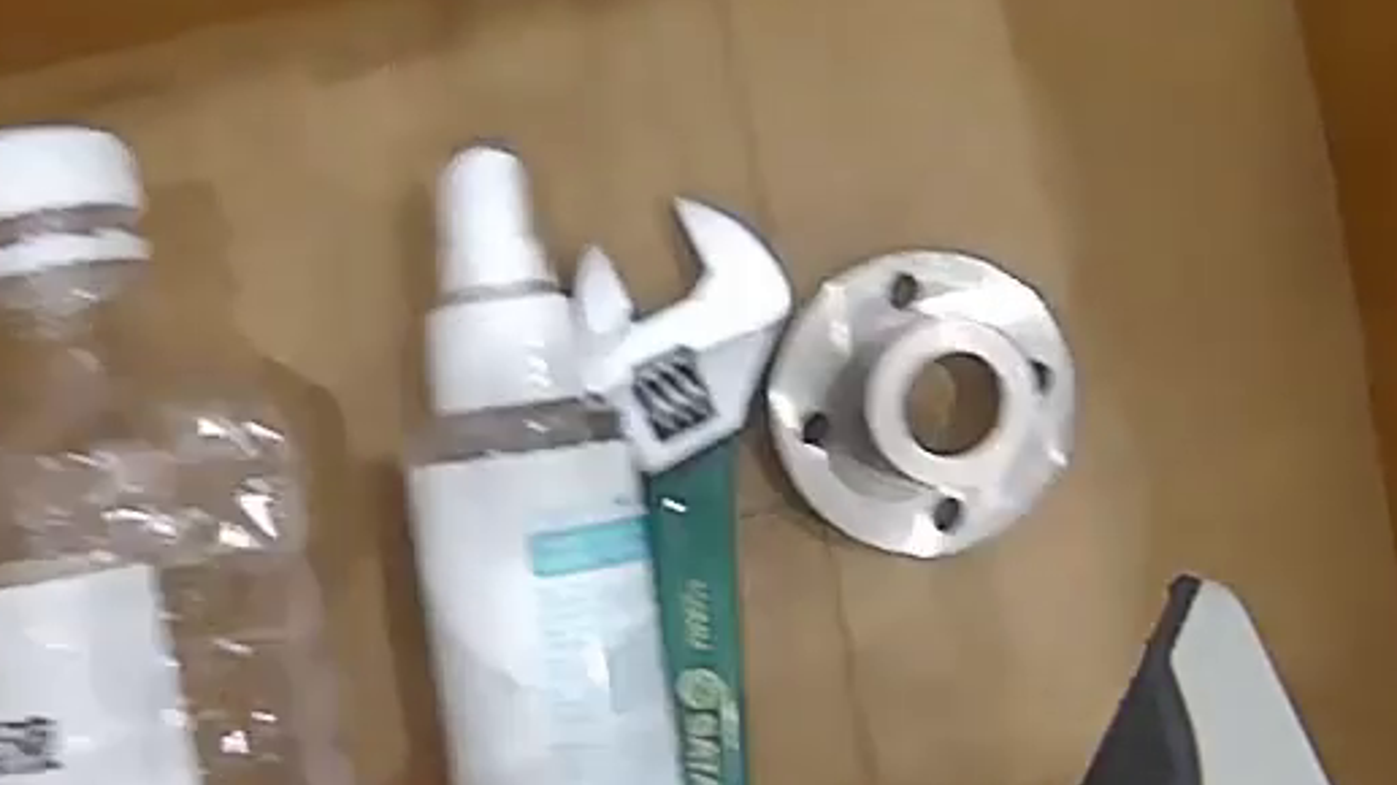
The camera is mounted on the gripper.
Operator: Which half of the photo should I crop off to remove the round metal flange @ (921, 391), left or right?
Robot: right
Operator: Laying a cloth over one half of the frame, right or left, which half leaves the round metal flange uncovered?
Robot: left
